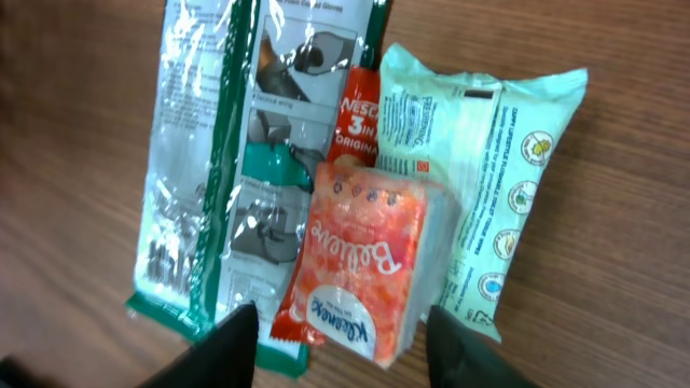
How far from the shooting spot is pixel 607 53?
0.147 meters

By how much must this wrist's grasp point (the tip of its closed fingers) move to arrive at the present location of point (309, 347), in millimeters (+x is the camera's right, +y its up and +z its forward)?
(-20, -62, 125)

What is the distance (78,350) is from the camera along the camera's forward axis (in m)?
0.307

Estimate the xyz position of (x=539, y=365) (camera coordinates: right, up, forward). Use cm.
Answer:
(9.8, -8.6, 17.2)

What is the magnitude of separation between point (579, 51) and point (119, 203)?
1.001 feet

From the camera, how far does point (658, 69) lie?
0.142 metres

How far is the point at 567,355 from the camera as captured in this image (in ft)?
0.548

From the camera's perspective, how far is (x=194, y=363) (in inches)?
2.44

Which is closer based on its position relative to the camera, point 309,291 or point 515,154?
point 515,154

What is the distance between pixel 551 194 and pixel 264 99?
151 millimetres

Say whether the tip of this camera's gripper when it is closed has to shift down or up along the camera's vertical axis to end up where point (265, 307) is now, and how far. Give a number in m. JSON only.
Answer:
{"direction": "down", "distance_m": 0.036}

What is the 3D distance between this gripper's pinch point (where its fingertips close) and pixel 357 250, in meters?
0.046

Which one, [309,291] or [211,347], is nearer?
[211,347]

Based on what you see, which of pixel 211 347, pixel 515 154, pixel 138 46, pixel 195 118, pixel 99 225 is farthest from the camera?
pixel 99 225

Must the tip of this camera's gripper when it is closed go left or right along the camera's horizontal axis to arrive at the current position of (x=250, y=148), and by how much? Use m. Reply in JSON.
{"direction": "left", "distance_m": 0.051}

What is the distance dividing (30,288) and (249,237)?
0.876ft

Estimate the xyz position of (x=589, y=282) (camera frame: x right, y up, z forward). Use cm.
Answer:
(11.4, -4.2, 16.0)

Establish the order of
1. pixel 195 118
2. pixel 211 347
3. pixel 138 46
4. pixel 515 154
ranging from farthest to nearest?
pixel 138 46, pixel 195 118, pixel 515 154, pixel 211 347

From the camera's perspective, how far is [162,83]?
0.217 metres

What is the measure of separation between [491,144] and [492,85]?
28 mm

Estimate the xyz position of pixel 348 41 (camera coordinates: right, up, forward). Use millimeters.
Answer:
(4, 76, 174)

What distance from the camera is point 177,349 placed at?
0.262 meters

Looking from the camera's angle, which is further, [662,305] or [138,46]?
[138,46]

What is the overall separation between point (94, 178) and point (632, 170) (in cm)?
34.3

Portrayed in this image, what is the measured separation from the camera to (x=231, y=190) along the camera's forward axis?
208mm

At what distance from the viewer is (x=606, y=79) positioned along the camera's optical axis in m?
0.148

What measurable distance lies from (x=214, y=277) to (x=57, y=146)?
18.7 cm
